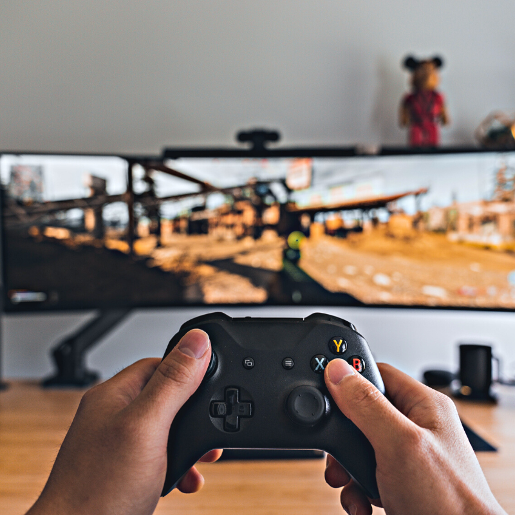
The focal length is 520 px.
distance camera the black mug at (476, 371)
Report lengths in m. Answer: About 1.153 metres.
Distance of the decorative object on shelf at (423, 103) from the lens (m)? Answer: About 1.329 metres.
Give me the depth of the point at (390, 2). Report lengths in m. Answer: About 1.375 metres.
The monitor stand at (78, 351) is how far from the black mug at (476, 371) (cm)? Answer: About 90.2 centimetres.
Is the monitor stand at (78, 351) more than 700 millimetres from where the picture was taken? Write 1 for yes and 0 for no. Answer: 1
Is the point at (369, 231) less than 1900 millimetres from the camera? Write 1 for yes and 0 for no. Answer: 1
